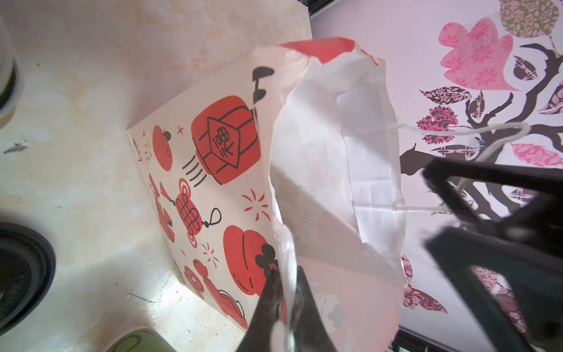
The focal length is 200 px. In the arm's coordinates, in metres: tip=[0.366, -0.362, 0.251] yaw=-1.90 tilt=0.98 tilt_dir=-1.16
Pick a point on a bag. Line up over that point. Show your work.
Bag: at (239, 144)
Going straight down, the gripper lands at: (143, 227)
Gap right in the picture ≈ -0.011 m, after correcting for the viewing angle (in raw pixels, the point is right of the landing spot)
Gap up in the picture ≈ 0.064 m
Picture right, in the arm's axes = (cos(yaw), sin(yaw)) = (cos(-1.90), sin(-1.90)) = (-0.323, -0.946)
Picture up, in the arm's axes = (-sin(yaw), cos(yaw)) = (0.946, -0.323)
Move = gap right × picture right + gap up × picture up = -0.011 × (-0.323, -0.946) + 0.064 × (0.946, -0.323) = (0.064, -0.010) m
New position = tip + move = (0.366, -0.362) + (0.064, -0.010) = (0.430, -0.372) m
Length of the move = √(0.064² + (-0.010)²) = 0.065 m
Lined up before the move (within 0.02 m)? 0.065 ≥ 0.02, so no
